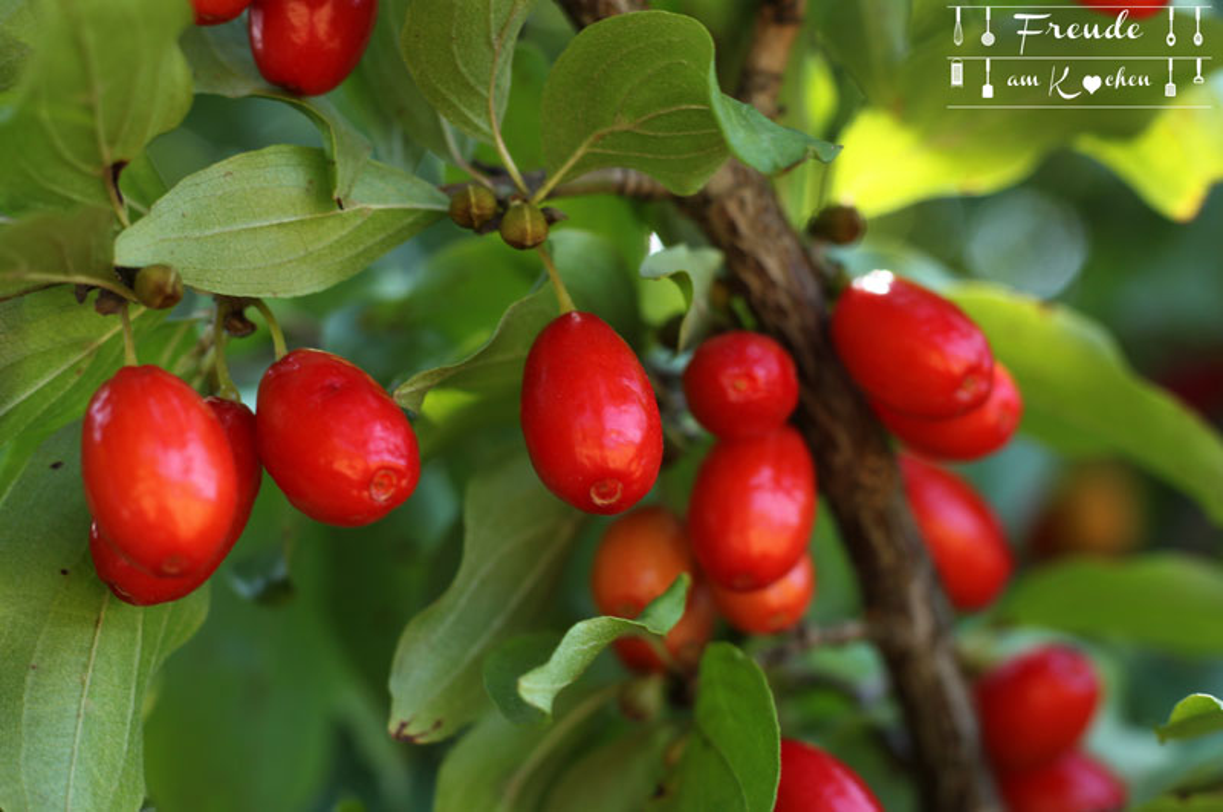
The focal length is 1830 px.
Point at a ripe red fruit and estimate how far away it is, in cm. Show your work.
Location: (158, 471)
Edge pixels: (127, 367), (187, 572)
Size in the image = sqrt((187 - 127)**2 + (572 - 367)**2) = 214 px
Real size ~ 1.7 cm
Distance = focal length * real size / size in the image = 1830 * 1.7 / 214 = 14.5 cm
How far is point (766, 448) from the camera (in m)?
0.180
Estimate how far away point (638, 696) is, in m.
0.199
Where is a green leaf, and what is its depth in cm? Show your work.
Location: (277, 225)
Edge pixels: (115, 243), (448, 204)
Size in the image = sqrt((448 - 115)**2 + (243 - 204)**2) = 335 px
Real size ~ 2.9 cm
Distance = focal length * real size / size in the image = 1830 * 2.9 / 335 = 15.8 cm
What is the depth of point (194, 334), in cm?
18.2
